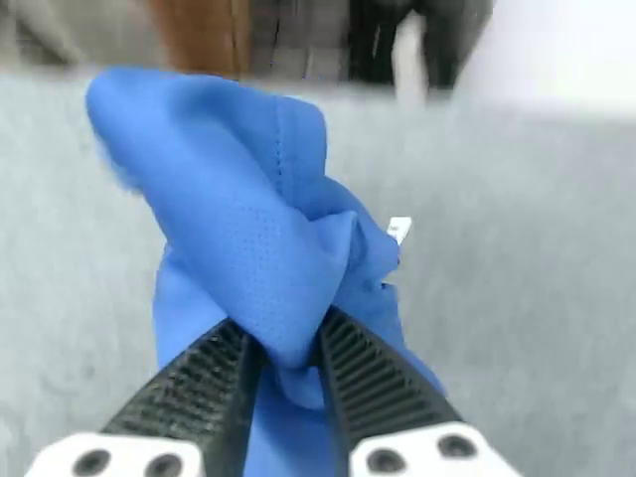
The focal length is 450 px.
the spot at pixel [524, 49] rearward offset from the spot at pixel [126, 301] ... 392 mm.
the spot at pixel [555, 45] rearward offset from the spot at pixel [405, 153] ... 250 mm.
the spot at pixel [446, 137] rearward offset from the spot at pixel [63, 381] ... 107 mm.
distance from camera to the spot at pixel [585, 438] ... 352 mm.
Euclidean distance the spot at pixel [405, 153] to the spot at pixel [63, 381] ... 356 mm.
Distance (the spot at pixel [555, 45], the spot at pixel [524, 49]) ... 76 mm.
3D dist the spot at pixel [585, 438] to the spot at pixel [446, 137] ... 287 mm.
